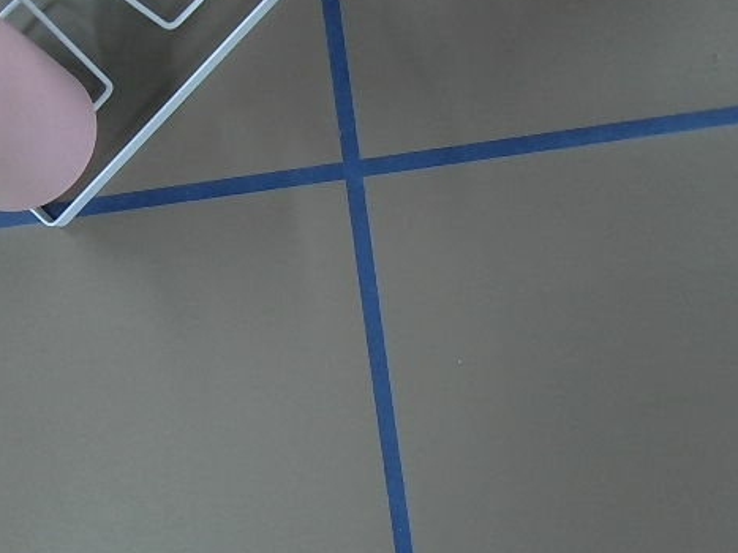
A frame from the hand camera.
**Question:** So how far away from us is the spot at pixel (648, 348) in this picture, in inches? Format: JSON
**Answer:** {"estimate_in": 16.3}

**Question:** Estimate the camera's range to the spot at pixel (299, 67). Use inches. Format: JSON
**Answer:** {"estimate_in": 16.1}

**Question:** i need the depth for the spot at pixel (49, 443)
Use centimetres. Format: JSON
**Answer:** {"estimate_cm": 41.6}

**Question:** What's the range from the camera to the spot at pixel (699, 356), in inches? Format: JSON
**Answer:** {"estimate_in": 16.3}

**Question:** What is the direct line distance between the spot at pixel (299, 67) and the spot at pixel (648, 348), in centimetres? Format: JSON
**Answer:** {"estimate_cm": 24.9}

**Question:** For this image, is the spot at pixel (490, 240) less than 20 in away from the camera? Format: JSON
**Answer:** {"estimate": true}

